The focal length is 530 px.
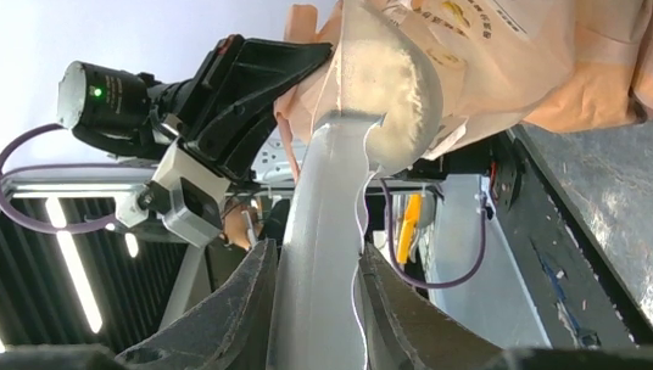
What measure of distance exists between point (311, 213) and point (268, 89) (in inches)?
9.97

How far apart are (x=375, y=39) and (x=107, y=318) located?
4043mm

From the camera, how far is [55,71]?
38.03 inches

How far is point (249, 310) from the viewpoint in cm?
9.4

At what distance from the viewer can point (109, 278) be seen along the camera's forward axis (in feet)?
12.319

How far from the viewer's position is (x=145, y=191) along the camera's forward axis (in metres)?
0.391

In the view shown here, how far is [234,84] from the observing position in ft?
1.340

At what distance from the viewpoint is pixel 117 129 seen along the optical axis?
0.441 metres

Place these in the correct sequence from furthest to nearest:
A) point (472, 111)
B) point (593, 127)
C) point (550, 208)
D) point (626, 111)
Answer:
point (550, 208) > point (593, 127) > point (626, 111) > point (472, 111)

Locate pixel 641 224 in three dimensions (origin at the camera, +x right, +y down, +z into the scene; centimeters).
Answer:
(22.3, 2.8, 37.1)

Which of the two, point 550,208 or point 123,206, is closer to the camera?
point 123,206

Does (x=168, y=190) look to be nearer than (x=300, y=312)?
No

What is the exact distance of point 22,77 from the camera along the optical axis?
97.0cm

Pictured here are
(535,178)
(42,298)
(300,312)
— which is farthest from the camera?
(42,298)

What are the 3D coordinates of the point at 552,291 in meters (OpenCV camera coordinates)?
(0.221, 0.105, 0.512)

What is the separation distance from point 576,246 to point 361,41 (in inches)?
14.45

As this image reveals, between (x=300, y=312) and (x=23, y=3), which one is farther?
(x=23, y=3)

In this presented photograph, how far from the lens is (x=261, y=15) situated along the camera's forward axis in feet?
2.987

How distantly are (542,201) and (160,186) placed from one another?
0.380 metres

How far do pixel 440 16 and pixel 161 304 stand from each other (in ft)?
15.598

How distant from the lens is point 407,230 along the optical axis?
1.188 meters

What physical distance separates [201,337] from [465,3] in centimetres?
26.0

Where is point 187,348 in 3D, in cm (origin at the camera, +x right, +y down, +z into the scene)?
(-2.0, 2.4, 7.6)
